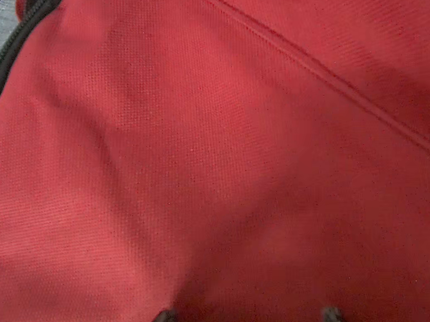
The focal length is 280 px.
The hand-frame displacement from the fingertips to the red backpack @ (292, 97) is 0.014 meters right, 0.052 meters up and 0.034 meters forward.
